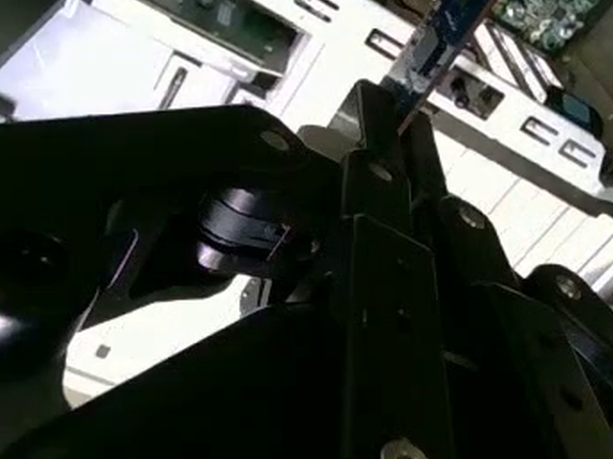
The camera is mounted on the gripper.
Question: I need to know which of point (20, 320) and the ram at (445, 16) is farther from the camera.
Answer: The ram at (445, 16).

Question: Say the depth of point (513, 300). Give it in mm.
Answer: Approx. 96 mm.

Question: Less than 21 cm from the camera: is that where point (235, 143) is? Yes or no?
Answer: Yes.

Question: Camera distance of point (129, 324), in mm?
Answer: Approx. 488 mm.

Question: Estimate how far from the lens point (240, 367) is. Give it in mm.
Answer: Approx. 79 mm.

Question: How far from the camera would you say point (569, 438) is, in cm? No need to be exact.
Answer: Approx. 7 cm.

